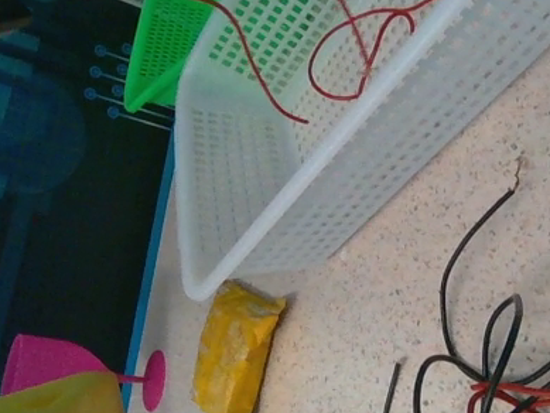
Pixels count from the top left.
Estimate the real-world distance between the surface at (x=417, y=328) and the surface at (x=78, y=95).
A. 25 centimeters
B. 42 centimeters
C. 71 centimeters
C
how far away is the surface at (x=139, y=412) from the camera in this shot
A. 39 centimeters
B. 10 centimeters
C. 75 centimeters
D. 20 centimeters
C
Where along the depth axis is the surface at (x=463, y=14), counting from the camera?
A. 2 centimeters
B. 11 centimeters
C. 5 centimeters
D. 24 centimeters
D
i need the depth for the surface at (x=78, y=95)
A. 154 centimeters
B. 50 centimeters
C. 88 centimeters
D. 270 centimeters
C
